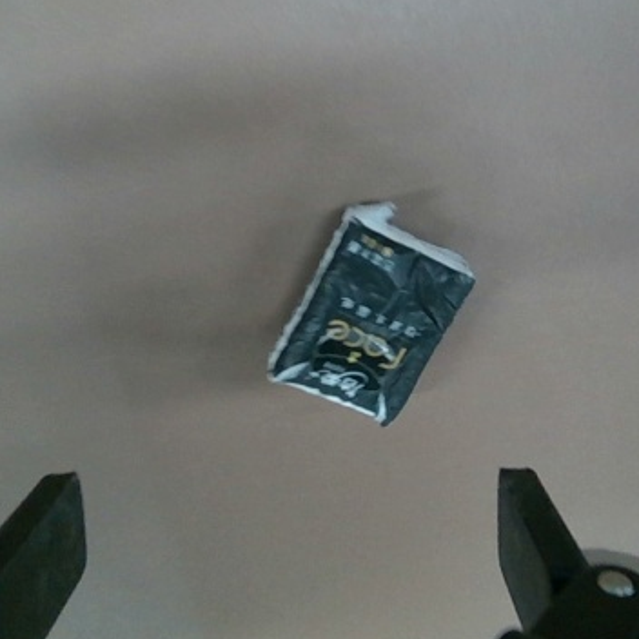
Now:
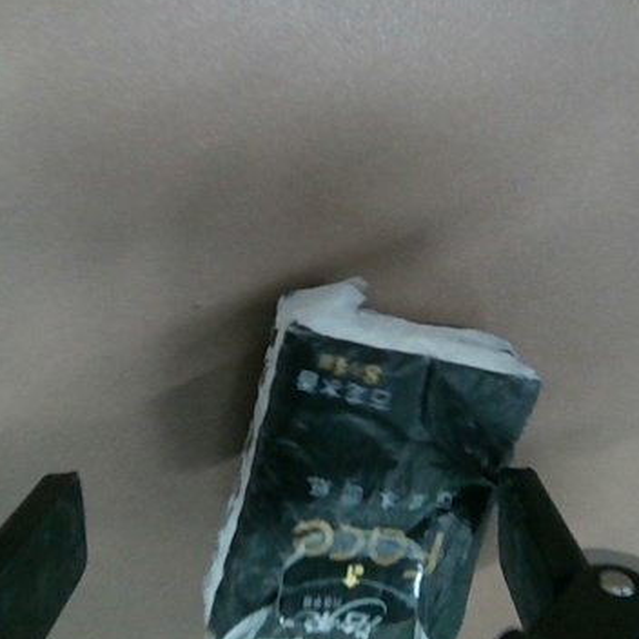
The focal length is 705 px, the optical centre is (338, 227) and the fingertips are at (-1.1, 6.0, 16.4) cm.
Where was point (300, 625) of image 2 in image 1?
[319, 377]
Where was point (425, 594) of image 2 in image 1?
[389, 379]
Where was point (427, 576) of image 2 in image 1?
[392, 369]
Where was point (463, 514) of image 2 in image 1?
[419, 343]
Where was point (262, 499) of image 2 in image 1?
[316, 304]
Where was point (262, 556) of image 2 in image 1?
[310, 334]
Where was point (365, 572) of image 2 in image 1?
[360, 357]
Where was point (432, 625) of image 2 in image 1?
[389, 397]
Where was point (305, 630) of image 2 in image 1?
[321, 381]
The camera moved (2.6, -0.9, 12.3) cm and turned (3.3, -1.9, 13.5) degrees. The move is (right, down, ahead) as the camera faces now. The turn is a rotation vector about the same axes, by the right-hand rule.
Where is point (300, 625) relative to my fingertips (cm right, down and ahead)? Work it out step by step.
In image 1: (319, 377)
Lens distortion: small
Corrected for the turn = (319, 377) rotated by (-3.3, 1.9, -13.5) degrees = (383, 417)
Disparity in y = 417 - 625 = -208 px
Pixels from centre = 417 - 227 = 190 px
Depth = (focal length * move down - pixels from centre * move ahead) / disparity = (705 * (-0.9) - 190 * 12.3) / (-208) = (-634.5 - 2337) / (-208) = -2971.5 / (-208) = 14.3 cm
Right of the camera = (x - centre x) * depth / focal length = (300 - 338) * 14.3 / 705 = -0.8 cm
Down from the camera = (y - centre y) * depth / focal length = (625 - 227) * 14.3 / 705 = 8.1 cm
Offset = (right, down, depth) - fingertips = (-0.8, 8.1, 14.3) - (-1.1, 6.0, 16.4) = (0.3, 2.1, -2.1) cm
Between the fingers? no
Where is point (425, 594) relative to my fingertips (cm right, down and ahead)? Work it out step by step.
In image 1: (389, 379)
Lens distortion: small
Corrected for the turn = (389, 379) rotated by (-3.3, 1.9, -13.5) degrees = (453, 403)
Disparity in y = 403 - 594 = -191 px
Pixels from centre = 403 - 227 = 176 px
Depth = (focal length * move down - pixels from centre * move ahead) / disparity = (705 * (-0.9) - 176 * 12.3) / (-191) = (-634.5 - 2164.8) / (-191) = -2799.3 / (-191) = 14.7 cm
Right of the camera = (x - centre x) * depth / focal length = (425 - 338) * 14.7 / 705 = 1.8 cm
Down from the camera = (y - centre y) * depth / focal length = (594 - 227) * 14.7 / 705 = 7.7 cm
Offset = (right, down, depth) - fingertips = (1.8, 7.7, 14.7) - (-1.1, 6.0, 16.4) = (2.9, 1.7, -1.7) cm
Between the fingers? maybe
